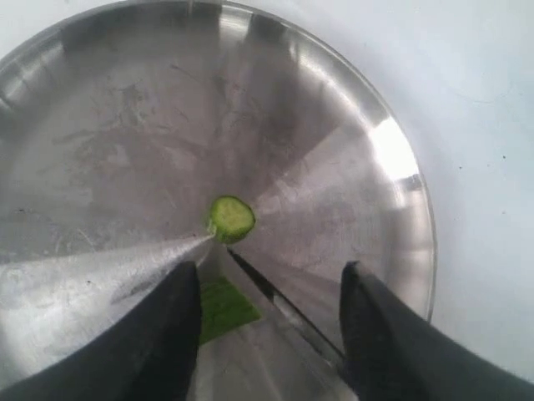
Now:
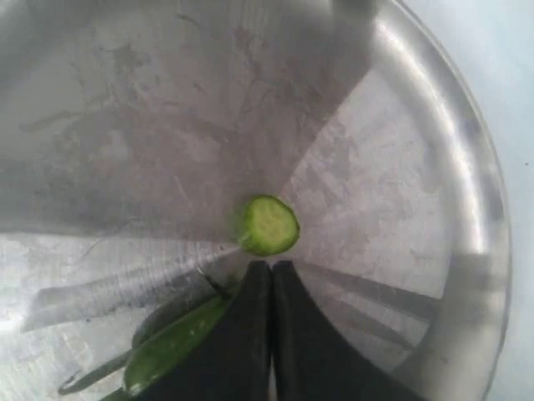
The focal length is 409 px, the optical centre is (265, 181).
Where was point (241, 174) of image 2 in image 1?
[213, 180]
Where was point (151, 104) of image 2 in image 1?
[147, 127]
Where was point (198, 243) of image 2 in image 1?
[177, 232]
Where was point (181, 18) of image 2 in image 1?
[172, 67]
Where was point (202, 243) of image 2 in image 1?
[179, 232]
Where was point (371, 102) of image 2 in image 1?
[321, 130]
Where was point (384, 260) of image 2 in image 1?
[328, 253]
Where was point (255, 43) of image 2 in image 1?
[228, 85]
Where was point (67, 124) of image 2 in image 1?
[85, 140]
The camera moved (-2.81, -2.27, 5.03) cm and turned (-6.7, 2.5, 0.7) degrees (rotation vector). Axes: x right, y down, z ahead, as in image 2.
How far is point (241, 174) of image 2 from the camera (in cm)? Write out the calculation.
Same point in image 1: (213, 180)
Lens distortion: small
Corrected for the turn = (213, 180) rotated by (6.7, -2.5, -0.7) degrees = (194, 133)
Parallax in x = 194 - 241 = -47 px
Pixels from centre = 194 - 265 = -71 px
Depth = (focal length * move right - pixels from centre * move ahead) / parallax = (409 * (-2.81) - (-71) * 5.03) / (-47) = (-1149.29 - (-357.13)) / (-47) = -792.16 / (-47) = 16.9 cm
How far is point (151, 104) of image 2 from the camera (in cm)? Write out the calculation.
Same point in image 1: (147, 127)
Lens distortion: small
Corrected for the turn = (147, 127) rotated by (6.7, -2.5, -0.7) degrees = (123, 78)
Parallax in x = 123 - 151 = -28 px
Pixels from centre = 123 - 265 = -142 px
Depth = (focal length * move right - pixels from centre * move ahead) / parallax = (409 * (-2.81) - (-142) * 5.03) / (-28) = (-1149.29 - (-714.26)) / (-28) = -435.03 / (-28) = 15.5 cm
